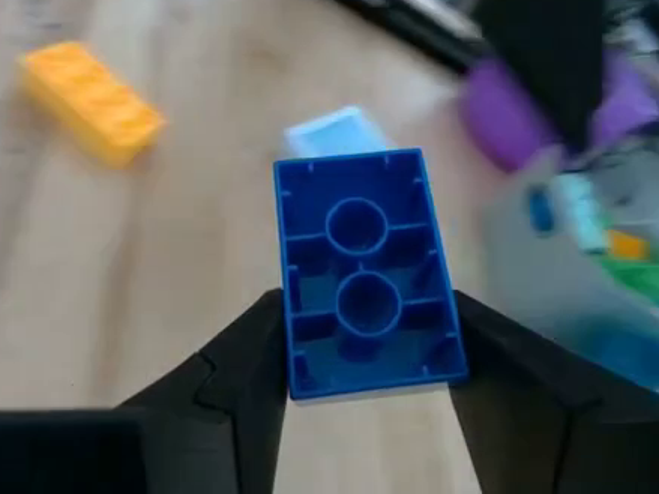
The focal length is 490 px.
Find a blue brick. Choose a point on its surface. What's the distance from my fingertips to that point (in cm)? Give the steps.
Where the fingertips would meet: at (364, 308), depth ≈ 10.9 cm
Blue brick: at (362, 272), depth ≈ 9.2 cm
Forward = object depth - fingertip depth = 9.2 - 10.9 = -1.7 cm
Right of the fingertips ≈ -0.2 cm
Down from the fingertips ≈ -1.0 cm
Total distance = √(forward² + right² + down²) = √((-1.7)² + (-0.2)² + (-1.0)²) = 2.0 cm
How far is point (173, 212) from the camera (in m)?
0.254
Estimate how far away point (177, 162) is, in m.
0.273
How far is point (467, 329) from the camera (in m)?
0.088
